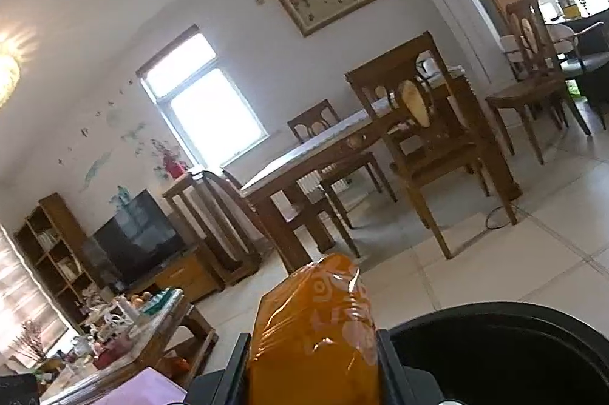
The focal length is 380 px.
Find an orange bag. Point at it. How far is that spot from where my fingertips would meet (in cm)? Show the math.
Where the fingertips would meet: pixel (316, 354), depth: about 12.9 cm
Orange bag: pixel (314, 375), depth: about 9.7 cm
Ahead = object depth - fingertip depth = 9.7 - 12.9 = -3.2 cm
Right of the fingertips: about -0.1 cm
Down from the fingertips: about -0.3 cm
Straight-line distance = sqrt(ahead^2 + right^2 + down^2) = sqrt((-3.2)^2 + (-0.1)^2 + (-0.3)^2) = 3.2 cm
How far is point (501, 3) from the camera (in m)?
2.35
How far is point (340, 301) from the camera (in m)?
0.11
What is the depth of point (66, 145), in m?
3.42
